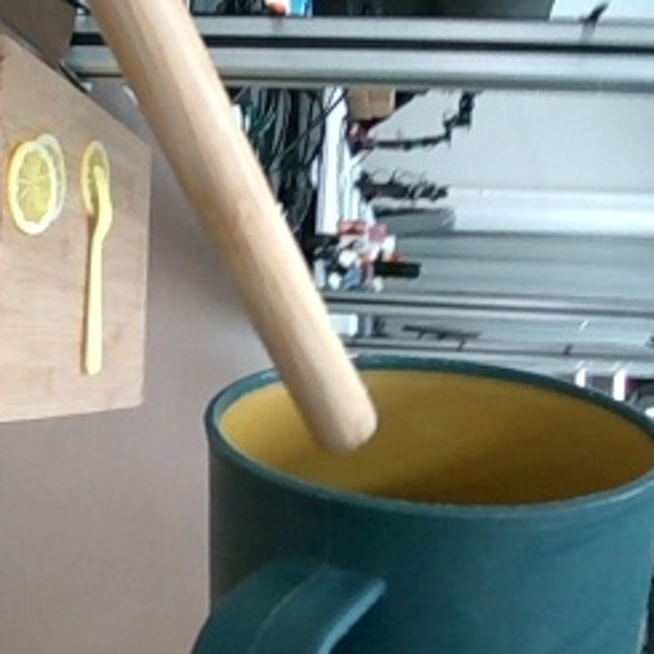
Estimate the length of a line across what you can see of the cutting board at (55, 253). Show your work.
True size: about 23.7 cm
Edge pixels: (51, 414), (60, 75)
Apparent size = sqrt((60 - 51)^2 + (414 - 75)^2) = 339 px
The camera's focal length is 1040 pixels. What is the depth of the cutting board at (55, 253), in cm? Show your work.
Distance from the camera = focal length * true size / apparent size = 1040 * 23.7 / 339 = 72.7 cm
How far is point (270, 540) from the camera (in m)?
0.16
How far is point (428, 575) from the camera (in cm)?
14.6
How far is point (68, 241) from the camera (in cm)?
74.7
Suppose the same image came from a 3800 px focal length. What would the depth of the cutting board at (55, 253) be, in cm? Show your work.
Distance from the camera = focal length * true size / apparent size = 3800 * 23.7 / 339 = 265.7 cm
